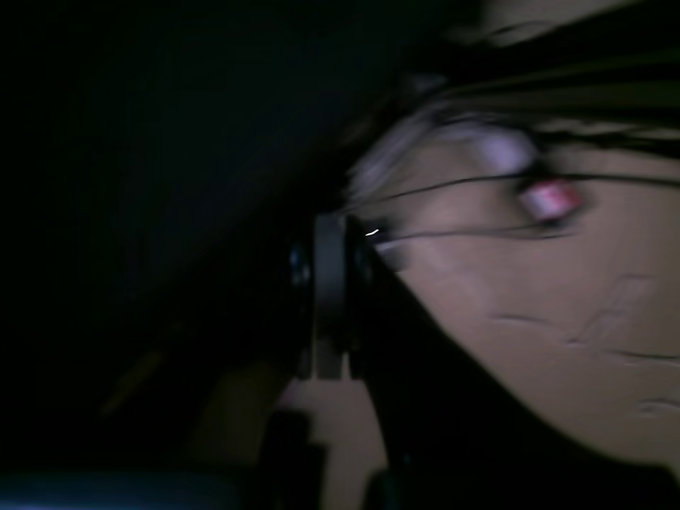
| Euclidean the surface at (x=241, y=197)–the surface at (x=302, y=73) | 2.1 inches |
| lens-to-surface at (x=112, y=270) distance | 6.9 inches |
| the surface at (x=374, y=20) ↔ the surface at (x=112, y=270) distance | 6.0 inches |
| estimated depth of the surface at (x=252, y=70) | 5.5 inches |
| distance the surface at (x=196, y=161) to the surface at (x=252, y=70) | 1.6 inches |
